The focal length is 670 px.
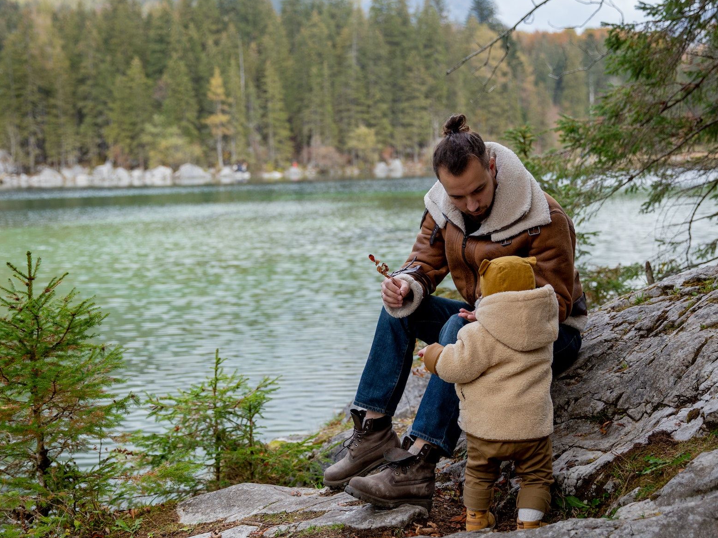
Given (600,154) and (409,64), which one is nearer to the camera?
(600,154)

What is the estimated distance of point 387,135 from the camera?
71383 mm

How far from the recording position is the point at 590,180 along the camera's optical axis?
571 cm

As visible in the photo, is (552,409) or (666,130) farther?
(666,130)

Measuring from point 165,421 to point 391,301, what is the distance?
467cm

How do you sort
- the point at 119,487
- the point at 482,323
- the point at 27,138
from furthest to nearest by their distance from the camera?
the point at 27,138 → the point at 119,487 → the point at 482,323

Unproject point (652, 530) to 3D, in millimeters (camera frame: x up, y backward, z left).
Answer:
(-707, -1768, -793)

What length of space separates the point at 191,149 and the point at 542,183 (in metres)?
63.2

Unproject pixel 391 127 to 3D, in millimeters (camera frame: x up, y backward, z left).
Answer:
(15187, -71689, -3495)

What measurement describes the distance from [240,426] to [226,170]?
64212mm

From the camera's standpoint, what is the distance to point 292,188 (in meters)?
46.6

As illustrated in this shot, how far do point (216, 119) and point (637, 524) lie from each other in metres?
67.8

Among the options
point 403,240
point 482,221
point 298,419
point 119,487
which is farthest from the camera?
point 403,240

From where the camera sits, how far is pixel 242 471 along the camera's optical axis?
3.95 meters

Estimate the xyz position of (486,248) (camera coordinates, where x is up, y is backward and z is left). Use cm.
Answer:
(8, -269, -52)

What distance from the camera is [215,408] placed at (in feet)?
12.4

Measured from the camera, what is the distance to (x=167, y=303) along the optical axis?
11.9 m

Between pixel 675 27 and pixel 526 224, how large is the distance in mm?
3121

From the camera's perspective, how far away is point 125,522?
318cm

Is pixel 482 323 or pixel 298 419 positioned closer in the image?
pixel 482 323

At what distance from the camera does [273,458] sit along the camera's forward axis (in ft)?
12.9

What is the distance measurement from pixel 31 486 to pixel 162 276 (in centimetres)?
1206

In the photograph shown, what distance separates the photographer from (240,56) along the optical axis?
73.5 meters
